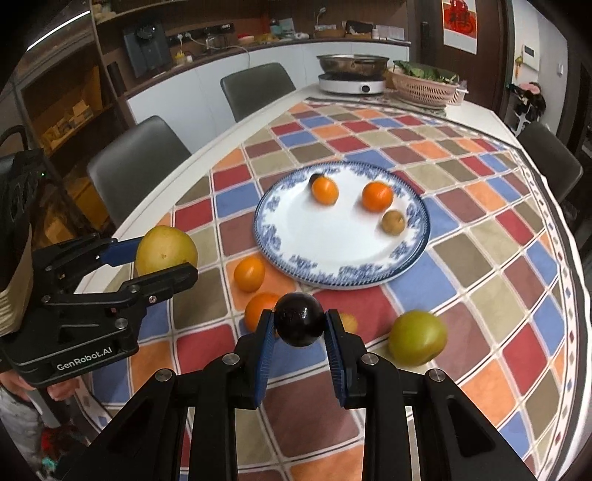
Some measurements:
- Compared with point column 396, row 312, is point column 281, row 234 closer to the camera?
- no
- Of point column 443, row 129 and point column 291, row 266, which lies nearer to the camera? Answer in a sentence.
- Depth-wise, of point column 443, row 129 and point column 291, row 266, the nearer is point column 291, row 266.
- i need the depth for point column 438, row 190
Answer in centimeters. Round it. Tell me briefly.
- Point column 438, row 190 sits 29 cm from the camera.
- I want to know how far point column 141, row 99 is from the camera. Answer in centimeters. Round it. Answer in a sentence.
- Point column 141, row 99 appears at a camera distance of 60 cm.
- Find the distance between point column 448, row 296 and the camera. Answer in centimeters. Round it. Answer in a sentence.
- The camera sees point column 448, row 296 at a depth of 20 cm.
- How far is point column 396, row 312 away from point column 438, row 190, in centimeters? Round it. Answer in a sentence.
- The distance separating point column 396, row 312 and point column 438, row 190 is roughly 22 cm.
